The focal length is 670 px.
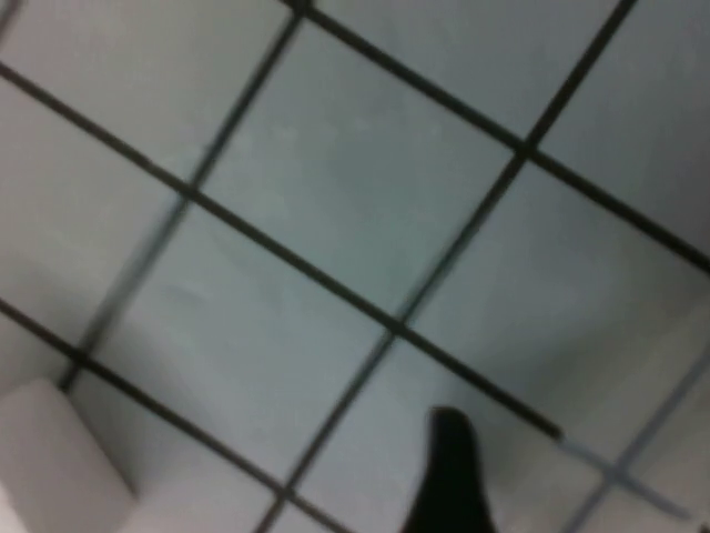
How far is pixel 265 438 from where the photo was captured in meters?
0.141

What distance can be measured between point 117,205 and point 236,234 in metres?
0.026

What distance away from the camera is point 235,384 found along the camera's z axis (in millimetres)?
140

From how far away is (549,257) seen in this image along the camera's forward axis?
128mm

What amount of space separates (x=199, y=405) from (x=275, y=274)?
0.033 meters

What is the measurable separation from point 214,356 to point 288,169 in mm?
42

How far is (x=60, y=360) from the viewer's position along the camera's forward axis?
14.3 cm

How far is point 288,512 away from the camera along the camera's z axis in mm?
140

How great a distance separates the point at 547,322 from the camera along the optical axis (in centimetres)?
12.9

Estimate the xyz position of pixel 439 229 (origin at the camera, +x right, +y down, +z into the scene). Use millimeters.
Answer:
(18, -9, 130)

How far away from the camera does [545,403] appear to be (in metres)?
0.132

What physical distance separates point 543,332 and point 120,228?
87 mm

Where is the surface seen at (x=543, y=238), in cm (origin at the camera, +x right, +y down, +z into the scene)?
(3.8, -0.7, 12.9)

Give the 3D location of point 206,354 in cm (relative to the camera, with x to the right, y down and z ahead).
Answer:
(-2.9, 1.7, 14.0)

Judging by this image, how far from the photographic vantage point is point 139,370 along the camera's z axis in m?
0.142

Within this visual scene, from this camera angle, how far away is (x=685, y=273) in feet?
0.410

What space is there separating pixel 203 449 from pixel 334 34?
0.089 m

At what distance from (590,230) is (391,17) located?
0.055 metres
